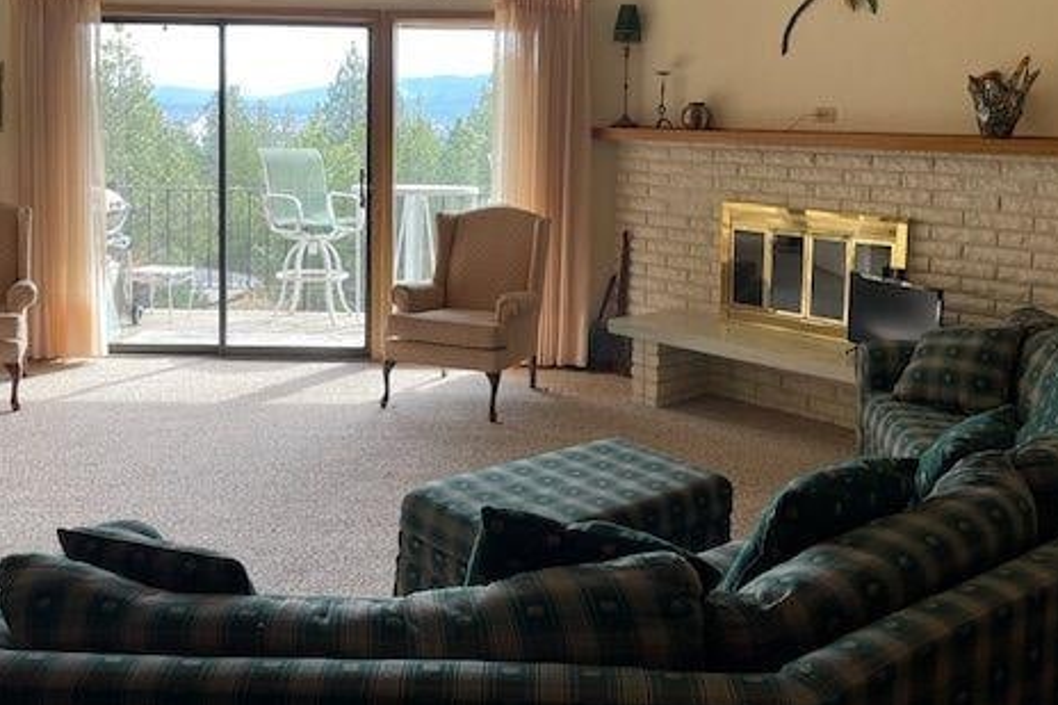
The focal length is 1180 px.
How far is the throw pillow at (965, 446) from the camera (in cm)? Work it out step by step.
Edge pixels: (914, 478), (1018, 416)
True size ≈ 28.5 cm
Apparent size = sqrt((1018 - 914)^2 + (478 - 416)^2) = 121 px
Distance from the camera = focal length * true size / apparent size = 1180 * 28.5 / 121 = 277.9 cm
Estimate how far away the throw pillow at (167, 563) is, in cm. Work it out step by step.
Edge pixels: (59, 528), (251, 595)
True size ≈ 32.5 cm
Apparent size = sqrt((251 - 59)^2 + (595 - 528)^2) = 203 px
Distance from the camera = focal length * true size / apparent size = 1180 * 32.5 / 203 = 188.9 cm
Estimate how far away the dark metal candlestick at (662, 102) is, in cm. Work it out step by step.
Edge pixels: (663, 69), (663, 128)
True size ≈ 33.1 cm
Apparent size = 128 - 69 = 59 px
Distance from the camera = focal length * true size / apparent size = 1180 * 33.1 / 59 = 662.0 cm
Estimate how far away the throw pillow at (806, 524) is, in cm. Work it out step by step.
Edge pixels: (732, 558), (917, 470)
True size ≈ 38.6 cm
Apparent size = sqrt((917 - 732)^2 + (558 - 470)^2) = 205 px
Distance from the camera = focal length * true size / apparent size = 1180 * 38.6 / 205 = 222.2 cm
